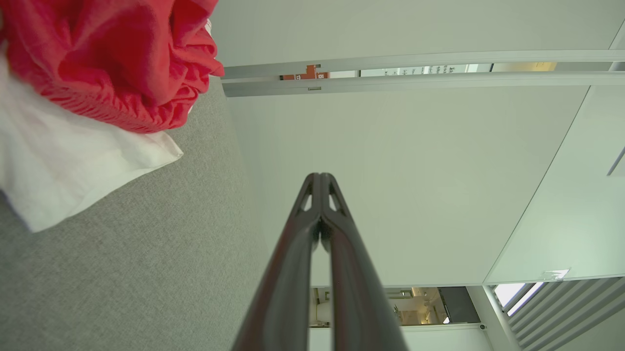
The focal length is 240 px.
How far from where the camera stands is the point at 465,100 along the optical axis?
609 mm

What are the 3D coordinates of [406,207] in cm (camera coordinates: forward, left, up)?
(83.6, -32.9, -14.1)

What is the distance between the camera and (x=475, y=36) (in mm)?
537

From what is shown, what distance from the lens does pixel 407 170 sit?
751 millimetres

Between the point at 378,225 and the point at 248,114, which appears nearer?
the point at 248,114

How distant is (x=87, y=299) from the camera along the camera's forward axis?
13.7cm

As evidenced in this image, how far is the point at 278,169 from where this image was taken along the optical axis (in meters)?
0.77

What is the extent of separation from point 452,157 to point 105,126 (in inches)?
31.18

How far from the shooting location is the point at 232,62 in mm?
601

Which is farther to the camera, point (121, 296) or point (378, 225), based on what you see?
point (378, 225)

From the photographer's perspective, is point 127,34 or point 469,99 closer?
point 127,34

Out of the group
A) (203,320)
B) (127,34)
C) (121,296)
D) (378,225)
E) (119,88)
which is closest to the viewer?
(127,34)

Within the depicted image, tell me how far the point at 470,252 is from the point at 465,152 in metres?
0.47

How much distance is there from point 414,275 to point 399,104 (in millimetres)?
791

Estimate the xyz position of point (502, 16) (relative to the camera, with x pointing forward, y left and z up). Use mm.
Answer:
(512, -423, 338)

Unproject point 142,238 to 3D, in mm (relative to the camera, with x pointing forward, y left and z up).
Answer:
(182, 132, -55)

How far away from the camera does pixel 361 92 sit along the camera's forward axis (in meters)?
0.63

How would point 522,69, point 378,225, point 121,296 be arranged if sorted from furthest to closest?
point 378,225 → point 522,69 → point 121,296

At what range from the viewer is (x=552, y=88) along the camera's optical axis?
578mm

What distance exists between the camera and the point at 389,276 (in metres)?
1.06

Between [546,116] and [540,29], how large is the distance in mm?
229

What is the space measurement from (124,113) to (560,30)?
2.725 feet

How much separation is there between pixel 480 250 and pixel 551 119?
1.767 ft
